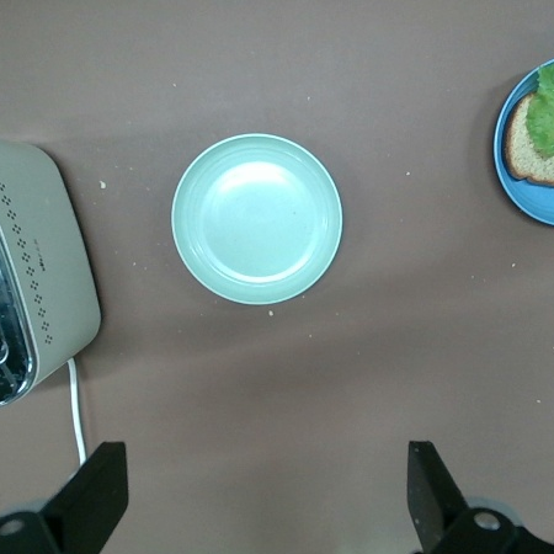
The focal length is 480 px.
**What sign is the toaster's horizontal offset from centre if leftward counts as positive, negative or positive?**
Positive

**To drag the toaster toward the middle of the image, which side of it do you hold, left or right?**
Right

